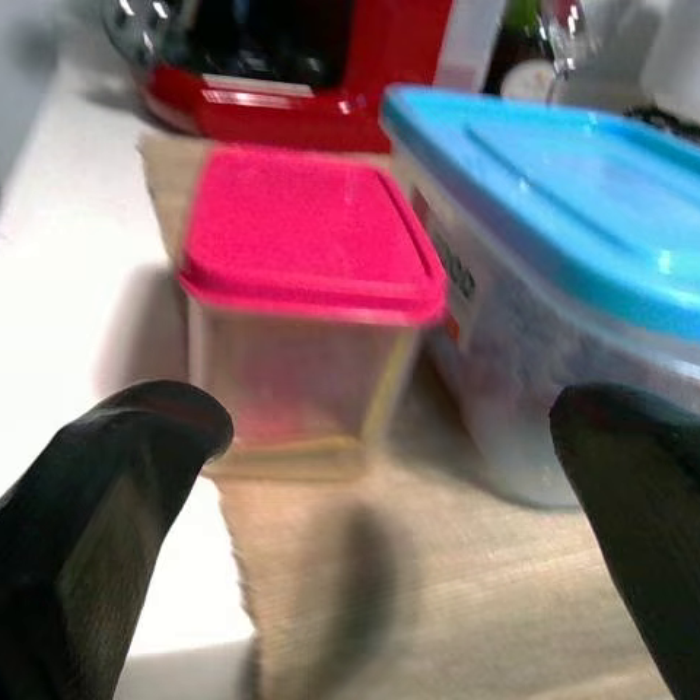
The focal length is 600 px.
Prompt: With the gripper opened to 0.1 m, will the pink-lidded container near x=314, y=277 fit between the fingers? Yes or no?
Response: yes

